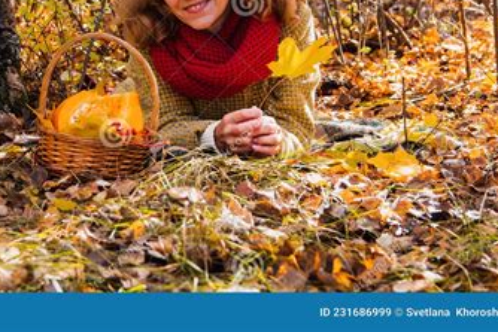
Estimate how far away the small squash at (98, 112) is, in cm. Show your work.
Opposite edges: (52, 118), (142, 111)
Real size ≈ 26.0 cm
Size in pixels = sqrt((142 - 52)^2 + (118 - 111)^2) = 90 px
Focal length ≈ 950 px
Distance from the camera = focal length * real size / size in pixels = 950 * 26.0 / 90 = 274.4 cm
